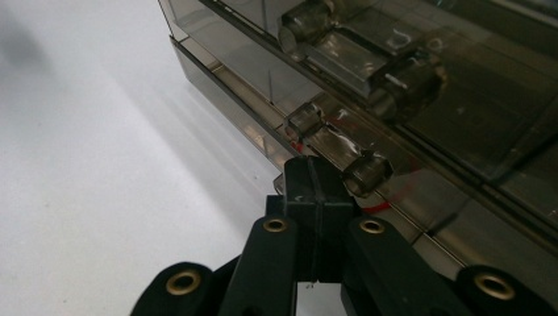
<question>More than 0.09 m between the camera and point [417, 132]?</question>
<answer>no</answer>
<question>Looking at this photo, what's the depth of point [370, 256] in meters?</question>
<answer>around 0.058 m</answer>
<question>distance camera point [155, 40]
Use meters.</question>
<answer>around 0.206 m</answer>
